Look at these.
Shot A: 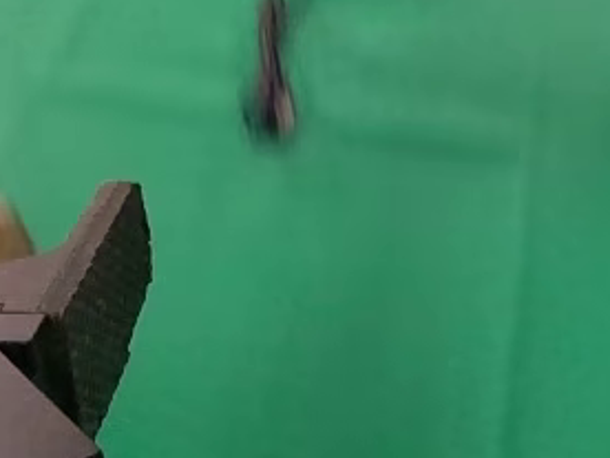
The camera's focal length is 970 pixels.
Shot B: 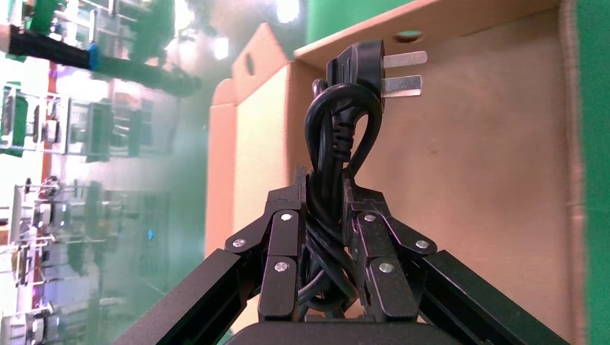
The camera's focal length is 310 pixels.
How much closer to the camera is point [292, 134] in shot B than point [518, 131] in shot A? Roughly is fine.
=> 32 centimeters
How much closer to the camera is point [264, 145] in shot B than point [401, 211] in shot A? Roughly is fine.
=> 24 centimeters
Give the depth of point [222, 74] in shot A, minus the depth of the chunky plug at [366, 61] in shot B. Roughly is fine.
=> 52 centimeters
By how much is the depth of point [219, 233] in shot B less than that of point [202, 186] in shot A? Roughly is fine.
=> 20 centimeters
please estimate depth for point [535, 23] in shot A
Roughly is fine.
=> 67 centimeters
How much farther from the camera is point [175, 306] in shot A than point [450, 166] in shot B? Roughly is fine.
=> 33 centimeters
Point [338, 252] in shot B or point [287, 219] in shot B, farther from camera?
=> point [338, 252] in shot B
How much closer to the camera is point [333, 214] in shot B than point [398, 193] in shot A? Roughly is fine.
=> 44 centimeters
